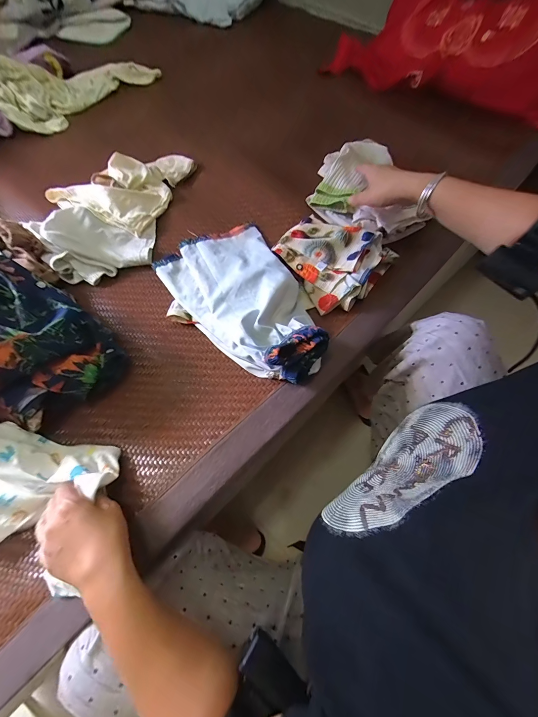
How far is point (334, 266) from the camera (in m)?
0.515
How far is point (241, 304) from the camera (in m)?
0.449
